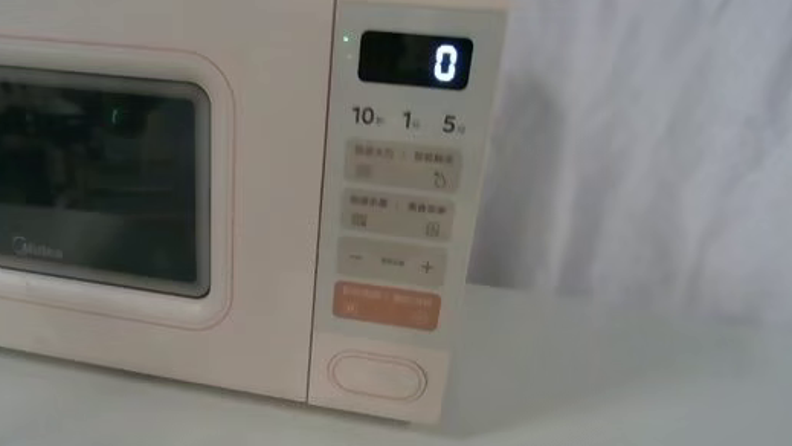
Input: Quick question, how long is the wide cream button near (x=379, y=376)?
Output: Approximately 58 mm.
